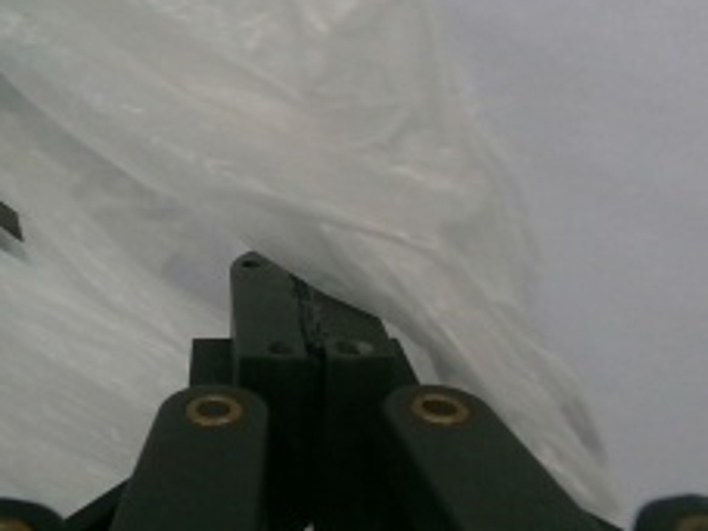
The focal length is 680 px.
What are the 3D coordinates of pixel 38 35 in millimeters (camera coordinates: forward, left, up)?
(133, 66, 48)

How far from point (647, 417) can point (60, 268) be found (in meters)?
0.11

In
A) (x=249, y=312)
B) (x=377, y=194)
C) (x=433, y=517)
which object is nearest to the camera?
(x=433, y=517)

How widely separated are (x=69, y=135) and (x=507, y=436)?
10.6 cm

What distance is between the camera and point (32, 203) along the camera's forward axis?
127 mm

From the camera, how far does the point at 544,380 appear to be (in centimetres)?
11.3

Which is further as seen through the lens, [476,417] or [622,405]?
[622,405]

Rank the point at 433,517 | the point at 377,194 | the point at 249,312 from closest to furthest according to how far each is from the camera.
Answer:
the point at 433,517
the point at 249,312
the point at 377,194

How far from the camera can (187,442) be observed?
64 mm

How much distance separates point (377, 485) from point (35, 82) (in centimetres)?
10.8

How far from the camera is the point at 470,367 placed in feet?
0.36

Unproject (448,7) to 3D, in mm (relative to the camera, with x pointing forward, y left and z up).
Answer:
(155, -20, 57)

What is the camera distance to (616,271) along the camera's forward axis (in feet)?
0.45

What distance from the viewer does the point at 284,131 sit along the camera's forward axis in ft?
0.42

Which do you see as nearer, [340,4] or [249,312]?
[249,312]

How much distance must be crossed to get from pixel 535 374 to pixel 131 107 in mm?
89

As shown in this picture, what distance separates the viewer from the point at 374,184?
123mm

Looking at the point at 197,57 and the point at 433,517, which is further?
the point at 197,57

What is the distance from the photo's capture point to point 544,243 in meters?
0.14

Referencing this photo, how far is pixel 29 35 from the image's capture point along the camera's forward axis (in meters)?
0.13

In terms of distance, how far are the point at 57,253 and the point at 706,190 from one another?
0.12 metres

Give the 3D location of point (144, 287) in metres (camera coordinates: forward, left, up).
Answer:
(0.121, 0.039, -0.004)

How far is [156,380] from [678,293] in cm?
9.7
